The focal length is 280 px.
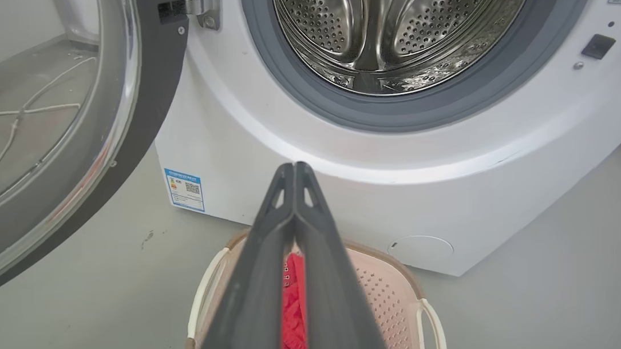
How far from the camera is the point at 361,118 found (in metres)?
0.382

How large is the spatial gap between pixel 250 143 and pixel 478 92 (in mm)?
304

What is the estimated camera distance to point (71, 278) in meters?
0.483

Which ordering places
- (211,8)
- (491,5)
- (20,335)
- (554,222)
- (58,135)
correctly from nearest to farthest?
(58,135), (211,8), (20,335), (491,5), (554,222)

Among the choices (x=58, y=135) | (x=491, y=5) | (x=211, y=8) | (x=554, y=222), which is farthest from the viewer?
(x=554, y=222)

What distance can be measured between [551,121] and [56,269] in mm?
793

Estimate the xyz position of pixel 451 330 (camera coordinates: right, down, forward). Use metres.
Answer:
(0.259, 0.288, 0.541)

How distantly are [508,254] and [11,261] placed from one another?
847mm

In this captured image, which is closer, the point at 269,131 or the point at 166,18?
the point at 166,18

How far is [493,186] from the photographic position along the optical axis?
1.317 ft

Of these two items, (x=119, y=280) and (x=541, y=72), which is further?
(x=119, y=280)

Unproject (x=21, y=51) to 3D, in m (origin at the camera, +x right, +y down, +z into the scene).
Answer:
(-0.205, -0.087, 0.179)

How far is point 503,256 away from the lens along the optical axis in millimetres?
679

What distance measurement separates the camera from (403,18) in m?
0.627

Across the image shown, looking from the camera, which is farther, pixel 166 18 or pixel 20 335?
pixel 20 335

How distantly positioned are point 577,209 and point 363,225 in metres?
0.761

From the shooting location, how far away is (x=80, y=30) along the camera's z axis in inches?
7.51

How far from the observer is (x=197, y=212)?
582 millimetres

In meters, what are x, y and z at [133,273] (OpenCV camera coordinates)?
(-0.322, 0.180, 0.509)

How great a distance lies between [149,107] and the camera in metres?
0.283

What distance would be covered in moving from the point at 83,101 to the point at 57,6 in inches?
3.12

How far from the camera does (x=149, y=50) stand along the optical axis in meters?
0.251

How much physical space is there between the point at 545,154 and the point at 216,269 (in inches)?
17.48
